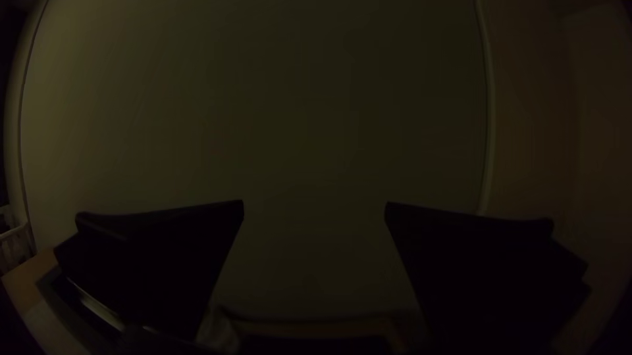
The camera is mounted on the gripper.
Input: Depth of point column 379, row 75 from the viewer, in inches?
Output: 17.3 in
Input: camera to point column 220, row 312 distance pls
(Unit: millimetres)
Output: 410 mm
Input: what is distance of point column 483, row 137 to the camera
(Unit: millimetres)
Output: 479 mm
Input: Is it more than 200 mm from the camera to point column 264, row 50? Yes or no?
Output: yes
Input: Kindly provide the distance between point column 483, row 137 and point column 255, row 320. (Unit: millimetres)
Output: 749 mm
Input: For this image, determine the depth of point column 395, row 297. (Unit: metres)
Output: 0.470 m
